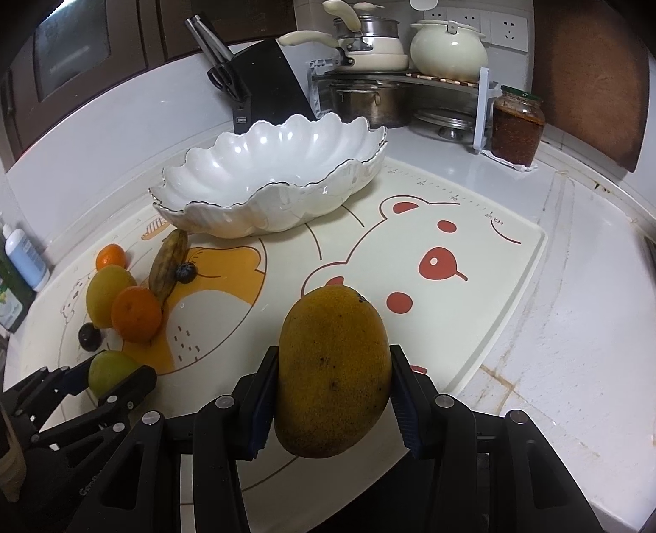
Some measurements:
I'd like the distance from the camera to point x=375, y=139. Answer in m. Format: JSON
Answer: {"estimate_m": 0.286}
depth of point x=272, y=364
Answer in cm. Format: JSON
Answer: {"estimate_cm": 9.7}
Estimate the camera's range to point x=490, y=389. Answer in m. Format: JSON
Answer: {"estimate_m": 0.129}
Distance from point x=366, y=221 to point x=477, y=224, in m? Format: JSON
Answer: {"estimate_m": 0.121}
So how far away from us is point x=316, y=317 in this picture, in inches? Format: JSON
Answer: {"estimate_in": 4.0}
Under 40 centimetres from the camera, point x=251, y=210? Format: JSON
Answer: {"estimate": true}
